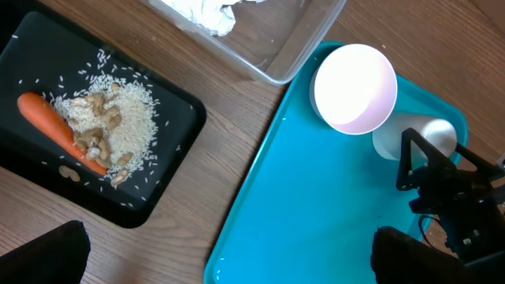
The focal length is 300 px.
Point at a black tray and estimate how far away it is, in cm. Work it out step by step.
Location: (30, 47)
Edges: (29, 179), (109, 46)
Span in pixels = √((109 - 29)² + (179 - 46)²) = 155 px
Physical span ≈ 19.9 cm
Depth = focal length × physical span / span in pixels = 300 × 19.9 / 155 = 38.5 cm
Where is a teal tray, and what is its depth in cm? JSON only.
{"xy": [319, 195], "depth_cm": 45.2}
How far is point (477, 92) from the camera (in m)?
0.49
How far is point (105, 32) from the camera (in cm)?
38.6
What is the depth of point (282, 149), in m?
0.44
